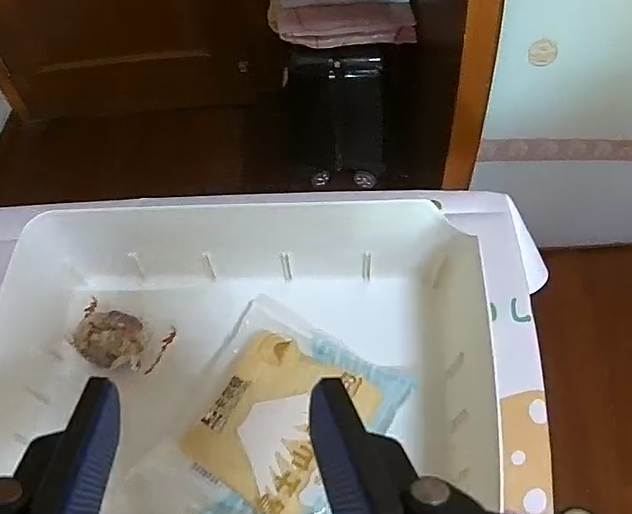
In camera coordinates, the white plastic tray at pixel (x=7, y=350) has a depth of 0.30 meters.
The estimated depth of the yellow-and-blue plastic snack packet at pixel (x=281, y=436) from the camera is 0.31 meters.
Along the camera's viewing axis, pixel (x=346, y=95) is 1.05 meters out.
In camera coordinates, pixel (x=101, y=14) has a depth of 1.21 meters.
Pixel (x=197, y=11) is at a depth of 1.22 meters.
